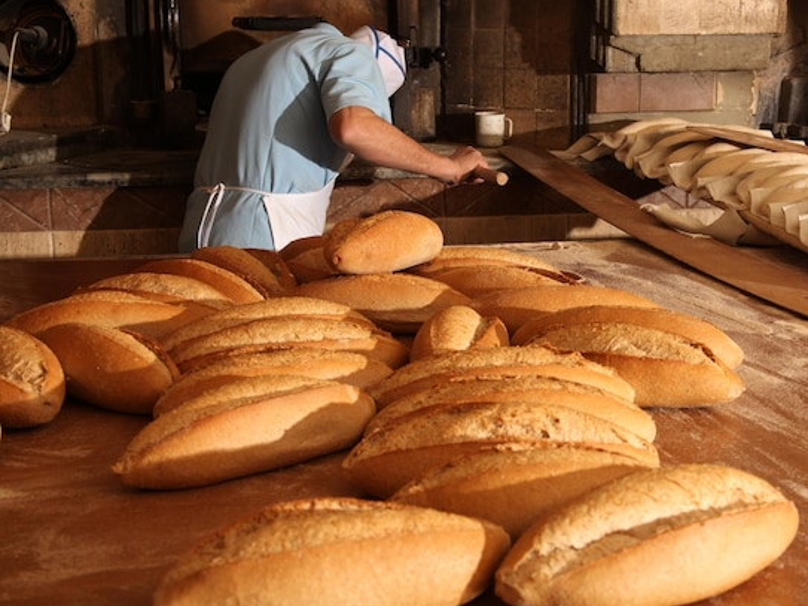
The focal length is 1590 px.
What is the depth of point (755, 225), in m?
3.87
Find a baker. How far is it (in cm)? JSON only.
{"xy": [301, 136], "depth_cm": 460.7}
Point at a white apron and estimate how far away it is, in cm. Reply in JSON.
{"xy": [277, 212], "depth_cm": 459.7}
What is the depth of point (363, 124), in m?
4.41
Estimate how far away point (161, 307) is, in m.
2.92
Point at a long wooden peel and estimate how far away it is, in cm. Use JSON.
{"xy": [717, 252], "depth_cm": 372.2}
